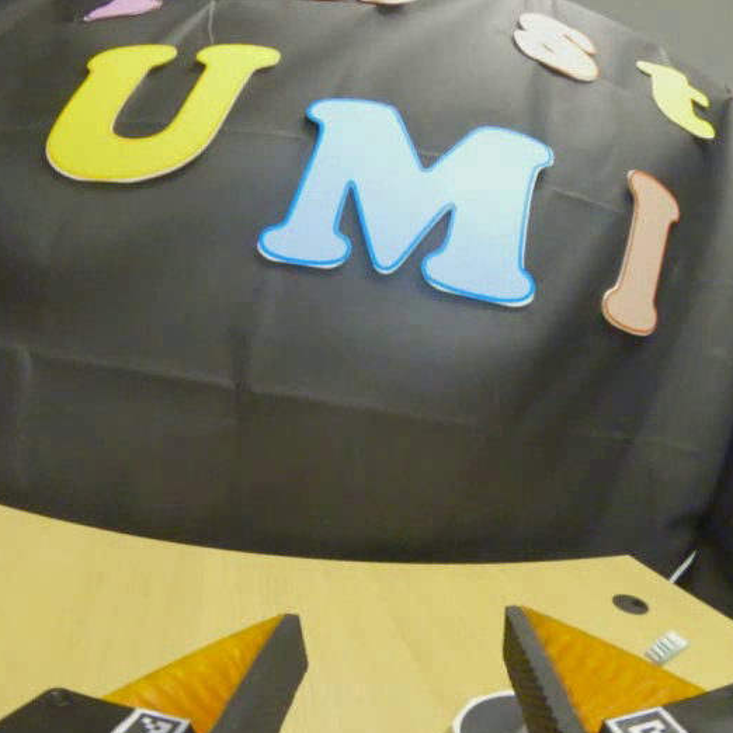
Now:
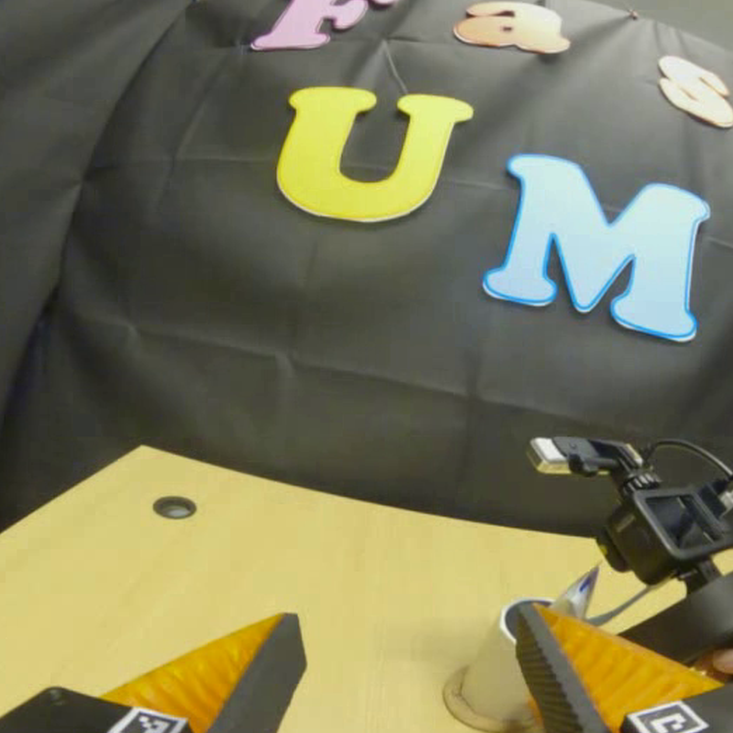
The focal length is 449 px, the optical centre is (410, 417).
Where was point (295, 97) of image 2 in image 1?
[95, 59]
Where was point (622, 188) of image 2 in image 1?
[447, 133]
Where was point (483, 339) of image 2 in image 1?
[256, 313]
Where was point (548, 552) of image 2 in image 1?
[353, 588]
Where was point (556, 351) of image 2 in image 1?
[352, 325]
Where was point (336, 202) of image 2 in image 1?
[99, 163]
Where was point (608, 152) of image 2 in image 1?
[436, 97]
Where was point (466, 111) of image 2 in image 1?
[272, 57]
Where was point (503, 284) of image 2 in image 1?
[282, 243]
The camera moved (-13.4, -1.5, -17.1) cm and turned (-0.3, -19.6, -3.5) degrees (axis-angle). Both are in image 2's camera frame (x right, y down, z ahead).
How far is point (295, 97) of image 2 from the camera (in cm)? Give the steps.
In image 1: (95, 59)
Lens distortion: too large to triangulate
Depth by eye ≈ 68.8 cm
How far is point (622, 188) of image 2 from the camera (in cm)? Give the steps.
In image 1: (447, 133)
Lens distortion: too large to triangulate
Depth by eye ≈ 74.8 cm
